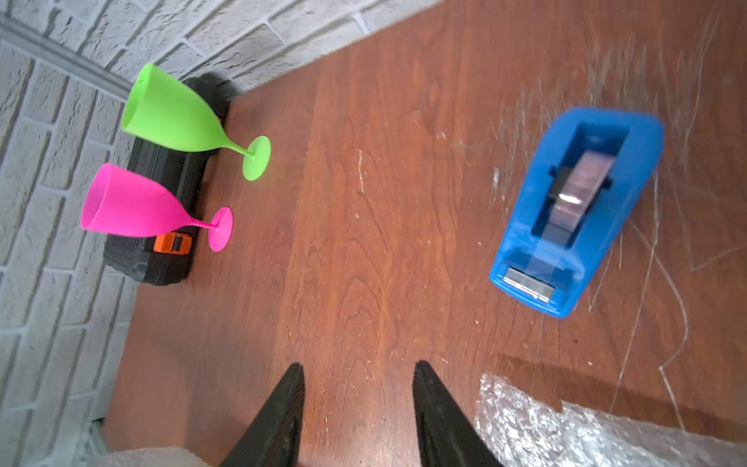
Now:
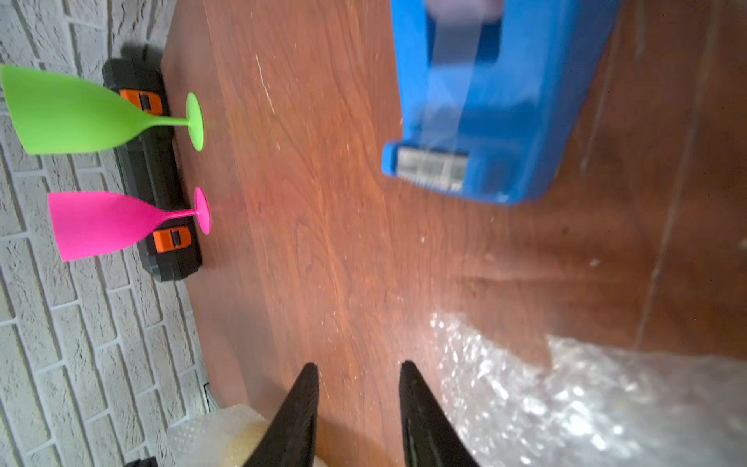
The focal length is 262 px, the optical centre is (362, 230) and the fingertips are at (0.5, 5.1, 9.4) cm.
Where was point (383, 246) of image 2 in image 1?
[440, 317]
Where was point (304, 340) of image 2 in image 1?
[318, 382]
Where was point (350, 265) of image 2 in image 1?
[402, 324]
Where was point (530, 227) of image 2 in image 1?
[555, 334]
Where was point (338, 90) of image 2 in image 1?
[432, 205]
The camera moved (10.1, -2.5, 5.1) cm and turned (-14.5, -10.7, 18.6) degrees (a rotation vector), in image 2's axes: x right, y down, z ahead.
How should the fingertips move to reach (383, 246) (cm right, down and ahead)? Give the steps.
In image 1: (440, 317)
Lens distortion: small
With the camera's turn undone = (440, 317) rotated by (14.5, 10.7, -18.6) degrees = (507, 215)
Shift in x = 507 - 383 = 124 px
Pixels from centre = 507 - 362 = 145 px
Depth = (focal length · move right - pixels from centre · move ahead) / shift = (262 · 10.1 - 145 · 5.1) / 124 = (2646.2 - 739.5) / 124 = 1906.7 / 124 = 15.4 cm
Right of the camera = (x - centre x) · depth / focal length = (383 - 362) · 15.4 / 262 = 1.2 cm
Down from the camera = (y - centre y) · depth / focal length = (246 - 230) · 15.4 / 262 = 0.9 cm
Offset = (right, down, depth) - fingertips = (1.2, 0.9, 15.4) - (0.5, 5.1, 9.4) = (0.7, -4.2, 6.0) cm
If I closed now, would that point be between the fingertips? no
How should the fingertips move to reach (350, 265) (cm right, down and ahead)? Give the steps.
In image 1: (402, 324)
Lens distortion: small
With the camera's turn undone = (402, 324) rotated by (14.5, 10.7, -18.6) degrees = (468, 233)
Shift in x = 468 - 350 = 118 px
Pixels from centre = 468 - 362 = 106 px
Depth = (focal length · move right - pixels from centre · move ahead) / shift = (262 · 10.1 - 106 · 5.1) / 118 = (2646.2 - 540.6) / 118 = 2105.6 / 118 = 17.8 cm
Right of the camera ≈ -0.9 cm
Down from the camera ≈ 2.2 cm
Offset = (right, down, depth) - fingertips = (-0.9, 2.2, 17.8) - (0.5, 5.1, 9.4) = (-1.4, -2.9, 8.4) cm
If I closed now, would that point be between the fingertips? no
